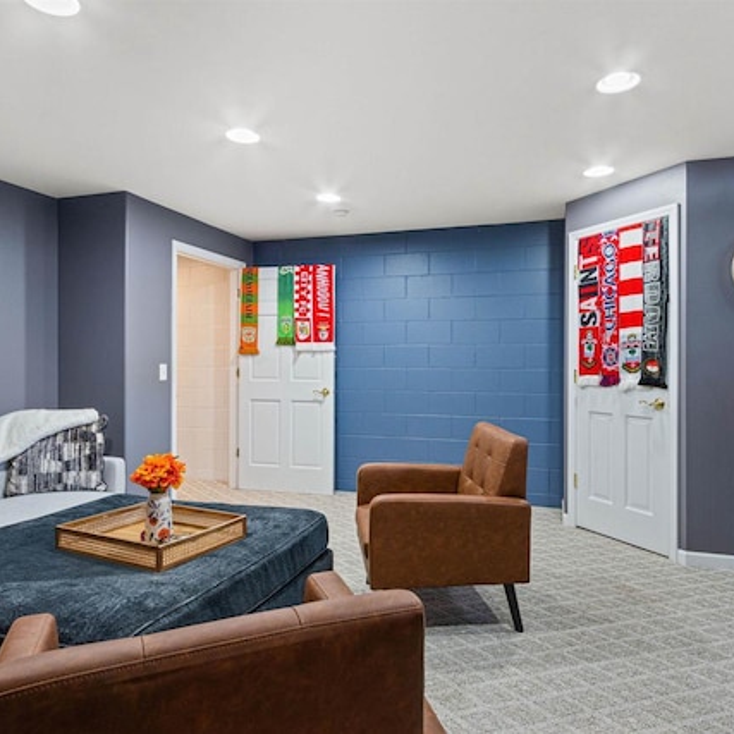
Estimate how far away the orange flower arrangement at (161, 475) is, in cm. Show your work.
Edges: (130, 475), (185, 474)
Actual span ≈ 19.8 cm
Apparent span = sqrt((185 - 130)^2 + (475 - 474)^2) = 55 px
Focal length ≈ 590 px
Depth = focal length * actual span / apparent span = 590 * 19.8 / 55 = 212.4 cm
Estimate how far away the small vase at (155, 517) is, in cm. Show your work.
Edges: (163, 491), (155, 545)
Actual span ≈ 19.3 cm
Apparent span = sqrt((163 - 155)^2 + (545 - 491)^2) = 55 px
Depth = focal length * actual span / apparent span = 590 * 19.3 / 55 = 207.0 cm
